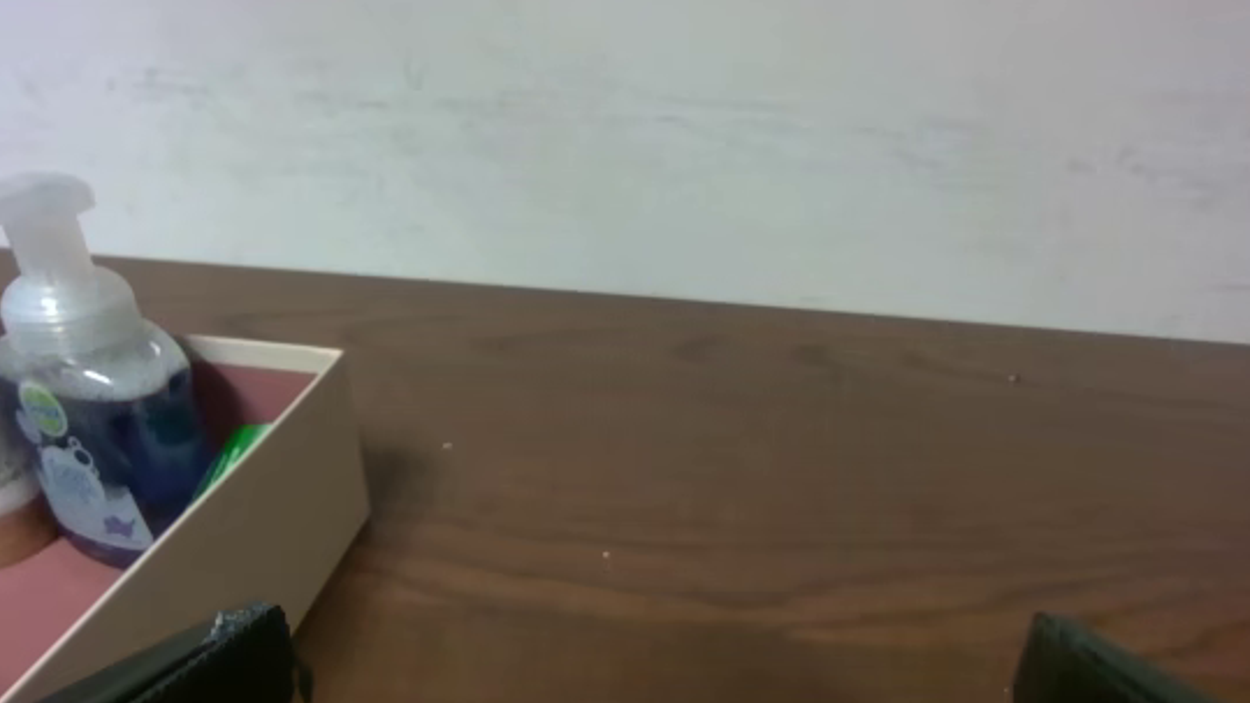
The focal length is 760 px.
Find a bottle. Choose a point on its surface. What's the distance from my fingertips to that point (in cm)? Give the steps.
Where the fingertips would meet: pixel (643, 670), depth ≈ 9.5 cm
Bottle: pixel (91, 374), depth ≈ 27.4 cm
Ahead = object depth − fingertip depth = 27.4 − 9.5 = 17.9 cm
Right of the fingertips ≈ -20.3 cm
Down from the fingertips ≈ -4.2 cm
Straight-line distance = √(ahead² + right² + down²) = √(17.9² + (-20.3)² + (-4.2)²) = 27.4 cm
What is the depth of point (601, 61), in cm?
52.6
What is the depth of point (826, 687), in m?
0.297
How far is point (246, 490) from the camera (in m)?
0.259
